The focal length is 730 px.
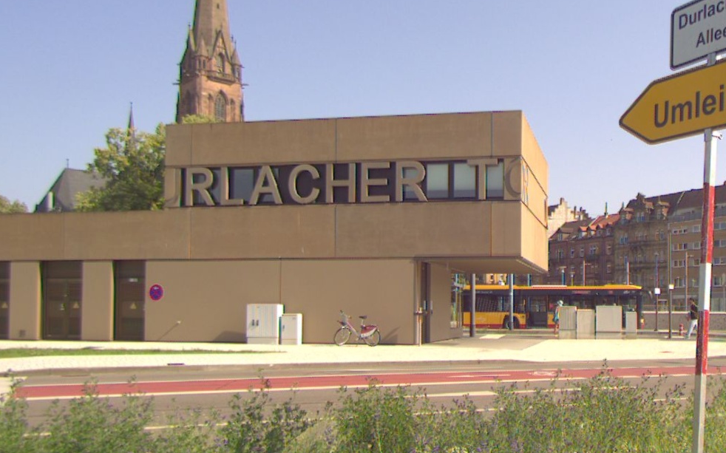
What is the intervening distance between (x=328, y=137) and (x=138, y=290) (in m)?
8.80

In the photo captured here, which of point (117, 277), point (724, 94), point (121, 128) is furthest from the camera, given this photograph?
point (121, 128)

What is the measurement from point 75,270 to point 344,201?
10748mm

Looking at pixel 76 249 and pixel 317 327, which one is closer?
pixel 317 327

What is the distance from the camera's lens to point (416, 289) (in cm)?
2490

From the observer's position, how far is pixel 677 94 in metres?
3.80

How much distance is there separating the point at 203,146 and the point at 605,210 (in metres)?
24.6

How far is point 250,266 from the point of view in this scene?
26491 mm

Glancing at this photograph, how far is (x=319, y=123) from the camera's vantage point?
26.0 meters

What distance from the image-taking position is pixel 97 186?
85.6m

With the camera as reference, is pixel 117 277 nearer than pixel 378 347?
No

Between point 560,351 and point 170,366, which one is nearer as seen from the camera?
point 170,366

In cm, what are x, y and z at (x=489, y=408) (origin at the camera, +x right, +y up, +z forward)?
(112, -156, 635)

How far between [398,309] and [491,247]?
146 inches

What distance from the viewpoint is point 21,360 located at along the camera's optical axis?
16417 millimetres

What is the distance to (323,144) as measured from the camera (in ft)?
85.3

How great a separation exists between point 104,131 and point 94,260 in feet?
195

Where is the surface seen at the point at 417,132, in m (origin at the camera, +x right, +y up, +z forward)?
(1.87, 3.03, 24.84)

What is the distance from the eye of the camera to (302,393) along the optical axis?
11.0m

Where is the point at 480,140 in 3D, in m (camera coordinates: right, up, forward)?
(3.92, 2.75, 24.09)

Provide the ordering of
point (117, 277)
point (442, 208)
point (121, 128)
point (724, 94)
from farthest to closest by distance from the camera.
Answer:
point (121, 128)
point (117, 277)
point (442, 208)
point (724, 94)

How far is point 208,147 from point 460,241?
9644 mm

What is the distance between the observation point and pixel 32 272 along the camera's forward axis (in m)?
29.5
